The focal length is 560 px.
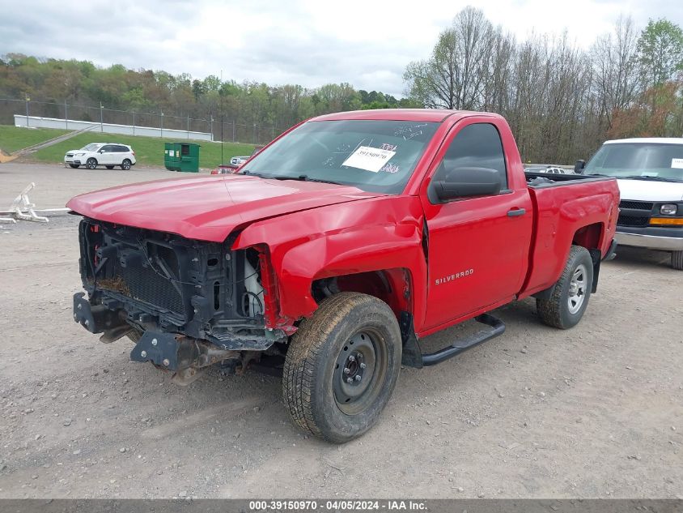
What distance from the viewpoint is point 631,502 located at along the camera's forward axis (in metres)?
3.01

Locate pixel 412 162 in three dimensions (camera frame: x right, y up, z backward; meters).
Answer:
(0.48, 0.64, -3.83)

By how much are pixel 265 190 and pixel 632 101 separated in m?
47.4

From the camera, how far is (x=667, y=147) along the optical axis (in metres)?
10.0

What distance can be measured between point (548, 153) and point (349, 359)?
146ft

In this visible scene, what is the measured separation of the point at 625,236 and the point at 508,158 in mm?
5410

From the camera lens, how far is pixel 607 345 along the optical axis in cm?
547

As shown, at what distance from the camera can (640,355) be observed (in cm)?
523

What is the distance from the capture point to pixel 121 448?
3327mm

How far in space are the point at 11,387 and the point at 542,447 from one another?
144 inches

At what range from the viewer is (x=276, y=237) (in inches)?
113

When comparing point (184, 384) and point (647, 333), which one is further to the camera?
point (647, 333)

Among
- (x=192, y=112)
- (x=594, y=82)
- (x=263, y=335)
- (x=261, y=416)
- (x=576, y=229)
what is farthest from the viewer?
(x=192, y=112)

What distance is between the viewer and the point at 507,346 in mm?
5339

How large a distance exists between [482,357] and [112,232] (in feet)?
10.7

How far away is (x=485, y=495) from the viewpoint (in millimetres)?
3007

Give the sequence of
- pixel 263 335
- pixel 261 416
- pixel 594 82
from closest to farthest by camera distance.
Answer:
pixel 263 335
pixel 261 416
pixel 594 82

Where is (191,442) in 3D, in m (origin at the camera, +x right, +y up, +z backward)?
(-0.92, -1.13, -3.42)

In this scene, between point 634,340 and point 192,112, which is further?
point 192,112

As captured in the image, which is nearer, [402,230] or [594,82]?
[402,230]

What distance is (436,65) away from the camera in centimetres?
5081

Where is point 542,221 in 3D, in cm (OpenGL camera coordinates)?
(176, 30, -489)

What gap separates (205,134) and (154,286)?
205 ft
